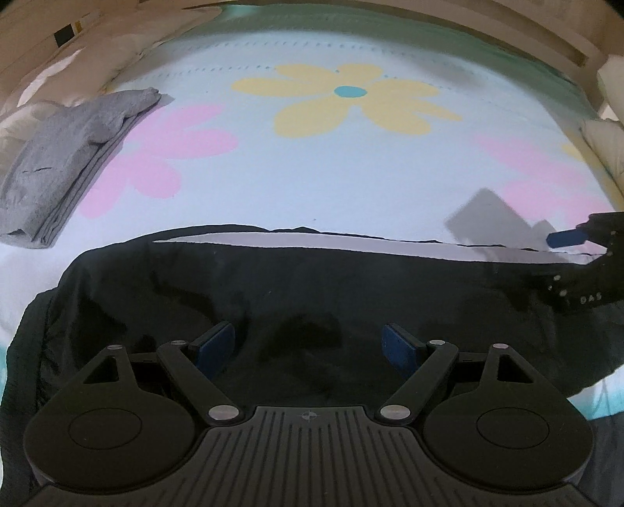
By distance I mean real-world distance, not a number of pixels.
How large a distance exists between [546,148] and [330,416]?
60.3 cm

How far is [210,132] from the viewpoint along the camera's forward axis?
1.149ft

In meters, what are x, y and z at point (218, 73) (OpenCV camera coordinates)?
(-0.181, -0.355, 0.447)

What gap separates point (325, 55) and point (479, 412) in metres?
0.64

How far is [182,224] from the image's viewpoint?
273mm

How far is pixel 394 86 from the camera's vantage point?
43.9 centimetres

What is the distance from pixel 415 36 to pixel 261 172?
0.73 m

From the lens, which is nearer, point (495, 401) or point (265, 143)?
point (495, 401)

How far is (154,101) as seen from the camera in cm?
38.7

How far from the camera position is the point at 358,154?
0.33 m

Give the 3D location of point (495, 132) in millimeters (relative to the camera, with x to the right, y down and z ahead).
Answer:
(307, -222, 394)

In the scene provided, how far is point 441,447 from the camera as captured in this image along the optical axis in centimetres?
4.8

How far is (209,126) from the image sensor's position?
1.174 ft

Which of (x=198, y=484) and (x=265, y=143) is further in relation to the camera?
(x=265, y=143)

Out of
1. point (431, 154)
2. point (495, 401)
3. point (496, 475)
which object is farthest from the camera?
point (431, 154)

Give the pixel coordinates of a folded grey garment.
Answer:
[66,164]

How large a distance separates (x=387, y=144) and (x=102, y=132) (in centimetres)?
40.4

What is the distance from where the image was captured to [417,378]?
0.251ft

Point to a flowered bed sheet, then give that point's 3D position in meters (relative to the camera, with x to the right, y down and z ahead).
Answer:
[312,168], at (-0.002, -0.106, 0.318)
